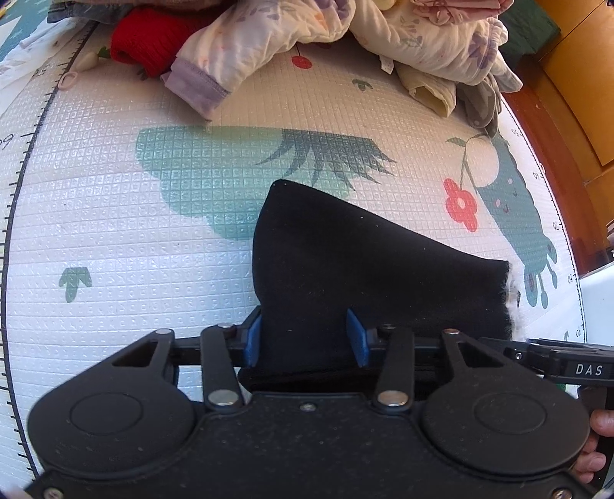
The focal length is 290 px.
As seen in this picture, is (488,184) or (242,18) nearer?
(242,18)

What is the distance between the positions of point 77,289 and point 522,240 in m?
0.464

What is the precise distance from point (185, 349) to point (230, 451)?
51 mm

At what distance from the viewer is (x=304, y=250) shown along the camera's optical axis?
157mm

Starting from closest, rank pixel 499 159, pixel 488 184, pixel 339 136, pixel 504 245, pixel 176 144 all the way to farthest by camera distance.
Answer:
pixel 176 144 < pixel 339 136 < pixel 504 245 < pixel 488 184 < pixel 499 159

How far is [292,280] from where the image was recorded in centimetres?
14.8

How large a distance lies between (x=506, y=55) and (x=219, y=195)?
1.231m

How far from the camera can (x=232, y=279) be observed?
0.560 ft

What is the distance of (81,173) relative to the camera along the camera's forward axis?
152 millimetres

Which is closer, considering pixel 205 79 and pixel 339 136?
pixel 205 79

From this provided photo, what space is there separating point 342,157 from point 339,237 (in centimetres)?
10.0

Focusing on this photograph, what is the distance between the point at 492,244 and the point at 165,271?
31.4 centimetres

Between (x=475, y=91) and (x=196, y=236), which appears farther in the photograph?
(x=475, y=91)

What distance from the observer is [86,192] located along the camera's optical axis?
151 millimetres

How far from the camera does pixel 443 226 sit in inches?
9.84

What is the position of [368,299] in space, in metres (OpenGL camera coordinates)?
(0.035, -0.030, -0.161)

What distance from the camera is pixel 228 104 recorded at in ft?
0.696

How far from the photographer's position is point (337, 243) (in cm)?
16.3

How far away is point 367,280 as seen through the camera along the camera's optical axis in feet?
0.540

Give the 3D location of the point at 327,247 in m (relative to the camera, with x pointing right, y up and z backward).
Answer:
(0.011, 0.001, -0.161)

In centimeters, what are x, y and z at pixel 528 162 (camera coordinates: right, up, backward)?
(41.7, 16.4, -40.5)

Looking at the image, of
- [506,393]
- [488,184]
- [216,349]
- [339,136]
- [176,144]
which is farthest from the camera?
[488,184]

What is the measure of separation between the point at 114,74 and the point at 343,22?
0.717ft
